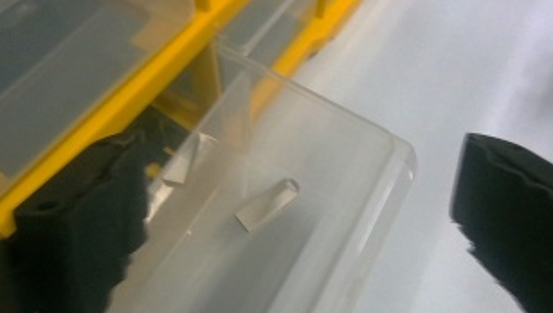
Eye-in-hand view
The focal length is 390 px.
Question: Roughly how far is the spot at pixel 526,17 from the spot at pixel 285,17 in the actual scene? A rough figure will do.
Answer: About 0.24 m.

Question: So which is further, the spot at pixel 496,218 or the drawer near 370,150?
Answer: The drawer near 370,150.

Question: Based on this photo, what's the distance between the spot at pixel 197,303 and the drawer near 370,150? A rough figure will do.
Answer: About 0.13 m.

Question: How far does the spot at pixel 285,17 lie from the point of view of this shot? A rough figure will do.
Answer: About 0.23 m.

Question: Range to the spot at pixel 175,45? A rough figure will do.
Answer: About 0.14 m.

Question: Give the depth of the spot at pixel 197,303 relative to the camera. A rough figure will do.
Answer: About 0.21 m.

Question: how far away is the spot at pixel 413,160 from the camera in this shot
A rough figure will do.
Answer: About 0.15 m.

Question: what's the real distance the spot at pixel 175,45 to the spot at pixel 90,18
A rough figure will do.
Answer: About 0.04 m.

